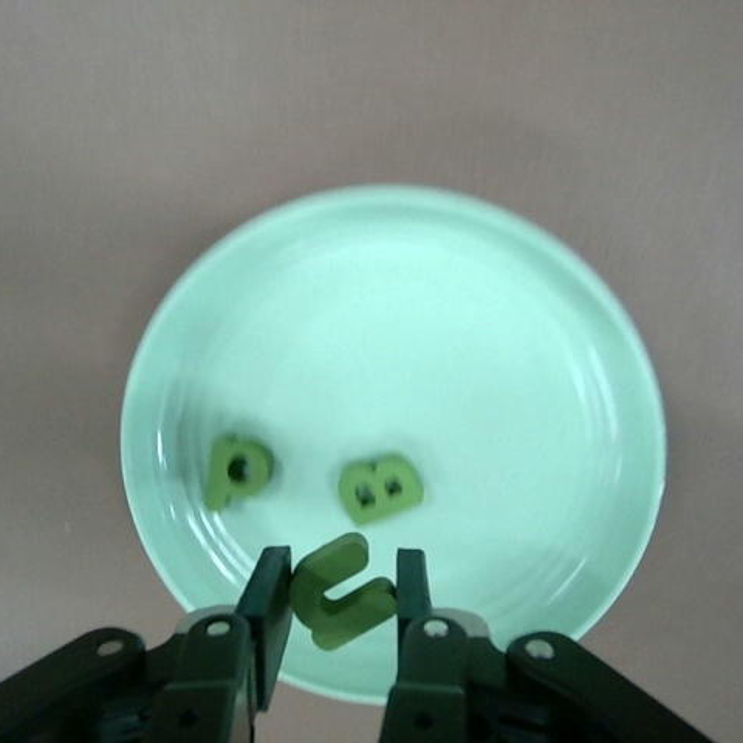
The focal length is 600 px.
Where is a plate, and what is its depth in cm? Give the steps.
Pixel: (369, 321)
Endpoints: (129, 377), (664, 441)
Apparent span = sqrt((664 - 129)**2 + (441 - 377)**2) = 539 px
True span ~ 19.0 cm
Depth = focal length * true span / apparent span = 600 * 19.0 / 539 = 21.2 cm
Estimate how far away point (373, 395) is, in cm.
23.5
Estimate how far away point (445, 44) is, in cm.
21.0
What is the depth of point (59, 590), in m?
0.271
